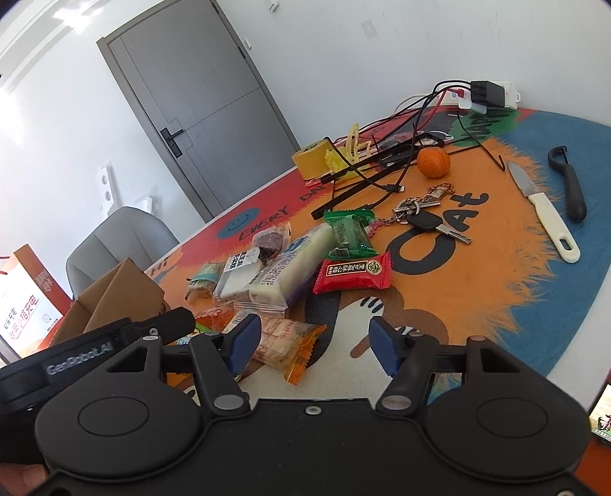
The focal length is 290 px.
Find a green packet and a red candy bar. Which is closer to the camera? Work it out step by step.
Green packet: at (348, 224), depth ≈ 25.3 cm
Red candy bar: at (372, 271), depth ≈ 22.2 cm
Comparison: 22.2 < 25.3
Closer to the camera: red candy bar
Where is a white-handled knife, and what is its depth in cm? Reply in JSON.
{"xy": [548, 214], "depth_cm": 18.0}
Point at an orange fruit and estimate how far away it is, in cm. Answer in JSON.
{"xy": [434, 161], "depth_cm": 29.8}
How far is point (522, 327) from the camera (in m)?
0.137
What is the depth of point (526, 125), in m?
0.319
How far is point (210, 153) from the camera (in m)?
1.747
